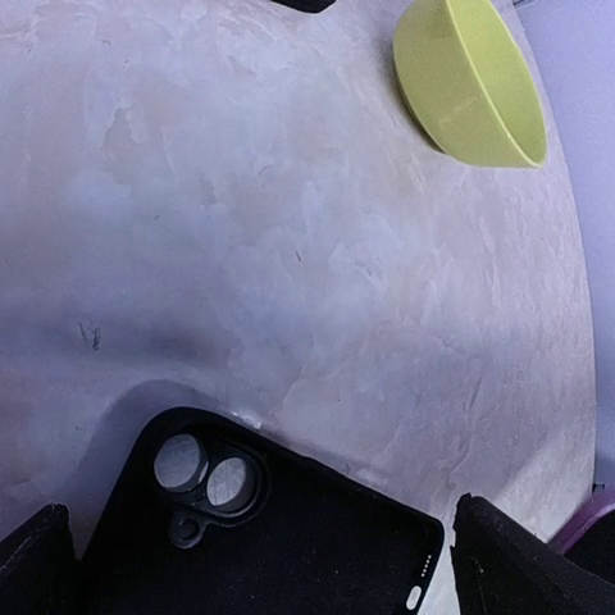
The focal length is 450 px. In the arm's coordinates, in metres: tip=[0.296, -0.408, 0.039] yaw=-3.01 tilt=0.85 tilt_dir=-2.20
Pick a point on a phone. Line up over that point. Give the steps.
Phone: at (223, 522)
Going straight down, the gripper lands at: (197, 502)
Offset right in the picture ≈ 0.008 m
Offset up in the picture ≈ -0.007 m
Picture right, in the arm's axes = (cos(yaw), sin(yaw)) = (cos(-3.01), sin(-3.01)) = (-0.991, -0.131)
Picture up, in the arm's axes = (-sin(yaw), cos(yaw)) = (0.131, -0.991)
Move = offset right × picture right + offset up × picture up = 0.008 × (-0.991, -0.131) + (-0.007) × (0.131, -0.991) = (-0.009, 0.006) m
Target = tip + move = (0.296, -0.408) + (-0.009, 0.006) = (0.287, -0.402) m
Length of the move = √((-0.009)² + 0.006²) = 0.011 m
Lined up before moving (within 0.02 m)? 0.011 < 0.02, so yes
